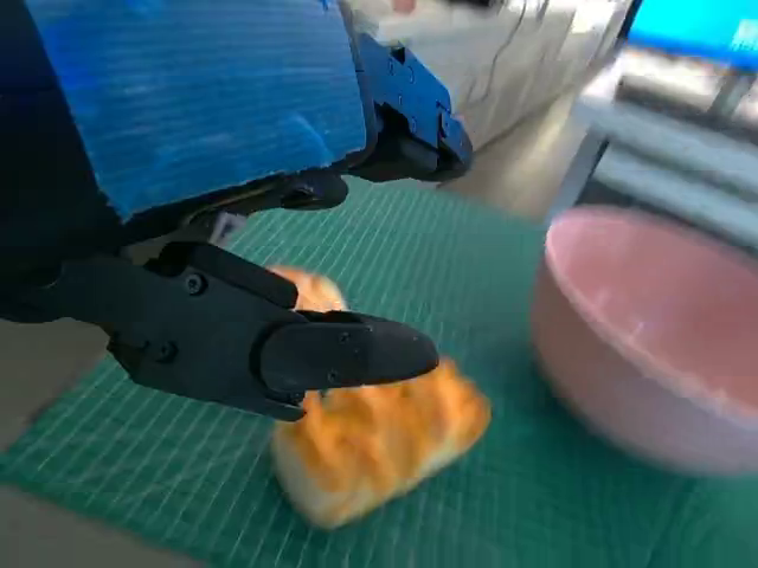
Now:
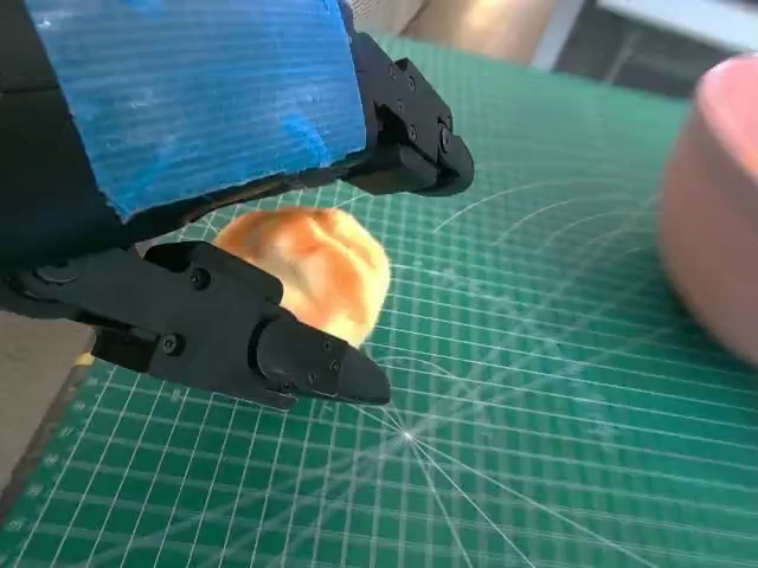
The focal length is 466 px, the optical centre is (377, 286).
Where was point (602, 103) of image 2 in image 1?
[532, 245]
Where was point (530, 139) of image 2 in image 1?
[463, 260]
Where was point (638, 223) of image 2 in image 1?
[530, 326]
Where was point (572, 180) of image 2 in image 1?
[487, 291]
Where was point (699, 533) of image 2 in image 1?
[497, 522]
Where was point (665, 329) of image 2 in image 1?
[523, 396]
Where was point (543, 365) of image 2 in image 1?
hidden
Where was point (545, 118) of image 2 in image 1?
[481, 249]
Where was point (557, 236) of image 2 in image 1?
[460, 323]
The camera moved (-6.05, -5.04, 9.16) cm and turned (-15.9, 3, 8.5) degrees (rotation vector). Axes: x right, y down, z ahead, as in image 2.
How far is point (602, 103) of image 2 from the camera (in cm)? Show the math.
In image 1: (532, 245)
Lens distortion: small
Without the rotation = (532, 245) rotated by (15.9, -3, -8.5) degrees = (497, 87)
Disparity in x = 497 - 602 = -105 px
Pixels from centre = 497 - 377 = 120 px
Depth = (focal length * move right - pixels from centre * move ahead) / disparity = (466 * (-6.05) - 120 * 9.16) / (-105) = (-2819.3 - 1099.2) / (-105) = -3918.5 / (-105) = 37.3 cm
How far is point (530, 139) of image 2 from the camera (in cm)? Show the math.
In image 1: (463, 260)
Lens distortion: small
Without the rotation = (463, 260) rotated by (15.9, -3, -8.5) degrees = (427, 114)
Disparity in x = 427 - 530 = -103 px
Pixels from centre = 427 - 377 = 50 px
Depth = (focal length * move right - pixels from centre * move ahead) / disparity = (466 * (-6.05) - 50 * 9.16) / (-103) = (-2819.3 - 458) / (-103) = -3277.3 / (-103) = 31.8 cm
